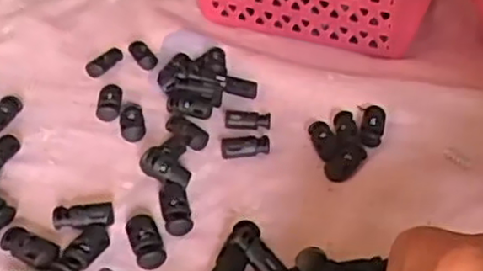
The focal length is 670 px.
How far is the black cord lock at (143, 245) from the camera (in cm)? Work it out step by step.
Edges: (135, 215), (155, 269)
Real size ≈ 2.7 cm
Apparent size = √((155 − 135)² + (269 − 215)²) = 58 px
Distance = focal length × real size / apparent size = 670 × 2.7 / 58 = 31.2 cm
